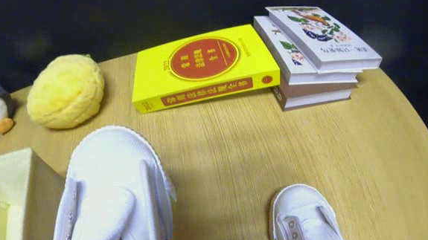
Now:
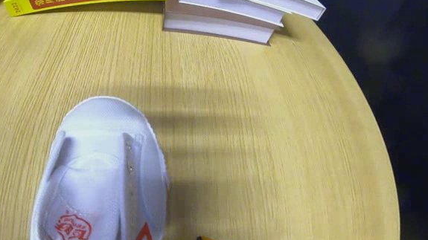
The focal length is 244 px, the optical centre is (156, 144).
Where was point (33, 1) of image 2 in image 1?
[164, 99]
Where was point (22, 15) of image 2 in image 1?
[154, 111]
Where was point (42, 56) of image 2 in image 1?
[211, 153]
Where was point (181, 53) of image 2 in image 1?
[307, 129]
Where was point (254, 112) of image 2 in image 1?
[361, 161]
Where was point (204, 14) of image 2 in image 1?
[308, 90]
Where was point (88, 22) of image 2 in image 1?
[225, 113]
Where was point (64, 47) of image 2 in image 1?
[223, 141]
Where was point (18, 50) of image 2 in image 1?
[182, 149]
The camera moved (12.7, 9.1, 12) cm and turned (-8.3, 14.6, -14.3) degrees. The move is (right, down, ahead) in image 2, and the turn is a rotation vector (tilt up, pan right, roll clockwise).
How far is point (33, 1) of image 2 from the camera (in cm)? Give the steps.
Match in image 1: (164, 99)
Lens distortion: too large to triangulate
Depth by eye ≈ 26.7 cm
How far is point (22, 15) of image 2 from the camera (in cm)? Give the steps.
Match in image 1: (154, 111)
Lens distortion: too large to triangulate
Depth by eye ≈ 29.6 cm
